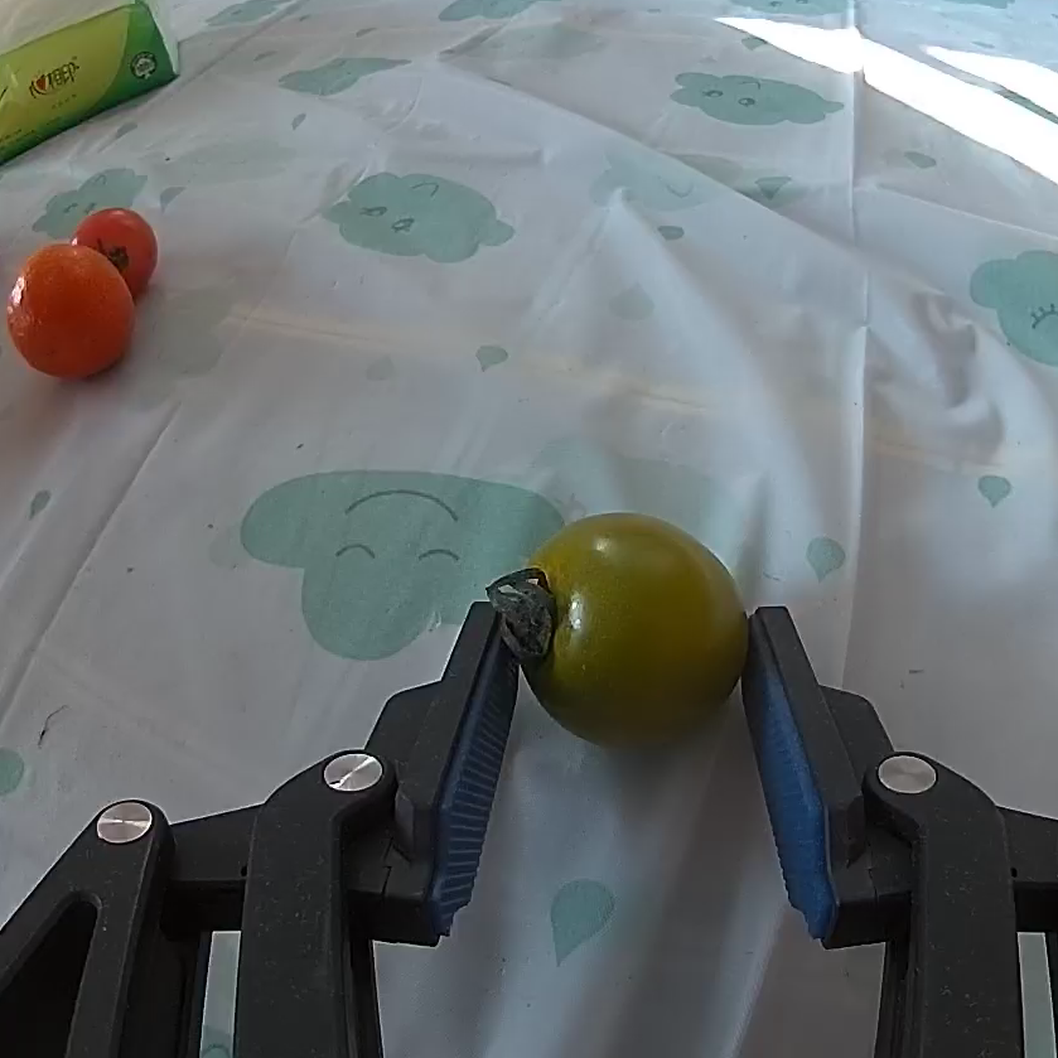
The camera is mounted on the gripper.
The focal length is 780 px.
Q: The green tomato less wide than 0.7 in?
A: no
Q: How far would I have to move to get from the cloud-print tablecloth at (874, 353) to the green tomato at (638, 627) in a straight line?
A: ~4.1 in
